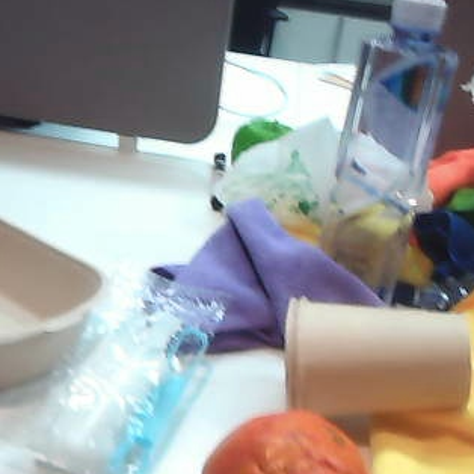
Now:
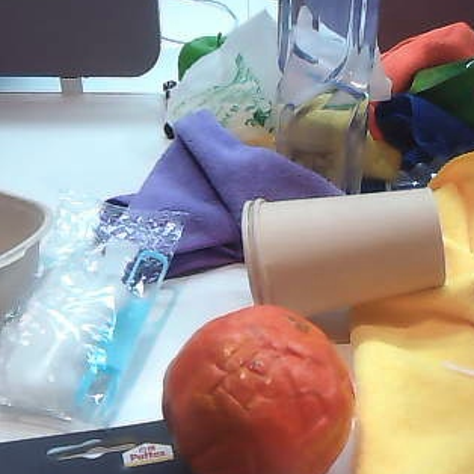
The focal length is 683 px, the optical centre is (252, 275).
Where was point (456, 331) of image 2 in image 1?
[471, 452]
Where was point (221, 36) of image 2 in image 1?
[277, 124]
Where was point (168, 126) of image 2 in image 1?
[216, 200]
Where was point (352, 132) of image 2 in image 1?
[393, 242]
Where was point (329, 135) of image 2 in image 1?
[372, 241]
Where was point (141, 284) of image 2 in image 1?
[179, 358]
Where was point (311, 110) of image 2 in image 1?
[359, 219]
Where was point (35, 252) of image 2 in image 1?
[87, 315]
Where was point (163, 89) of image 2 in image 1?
[214, 160]
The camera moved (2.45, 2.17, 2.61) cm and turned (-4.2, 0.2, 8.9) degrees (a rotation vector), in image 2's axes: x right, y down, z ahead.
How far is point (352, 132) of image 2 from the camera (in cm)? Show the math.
In image 1: (393, 242)
Lens distortion: small
Corrected for the turn = (393, 242) rotated by (4.2, -0.2, -8.9) degrees = (381, 170)
Disparity in y = 170 - 132 = 38 px
Pixels from centre = 170 - 275 = -105 px
Depth = (focal length * move down - pixels from centre * move ahead) / disparity = (683 * 2.17 - (-105) * 2.61) / 38 = (1482.11 - (-274.05)) / 38 = 1756.16 / 38 = 46.2 cm
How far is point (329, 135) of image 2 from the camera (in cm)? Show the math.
In image 1: (372, 241)
Lens distortion: small
Corrected for the turn = (372, 241) rotated by (4.2, -0.2, -8.9) degrees = (360, 173)
Disparity in y = 173 - 135 = 38 px
Pixels from centre = 173 - 275 = -102 px
Depth = (focal length * move down - pixels from centre * move ahead) / disparity = (683 * 2.17 - (-102) * 2.61) / 38 = (1482.11 - (-266.22)) / 38 = 1748.33 / 38 = 46.0 cm
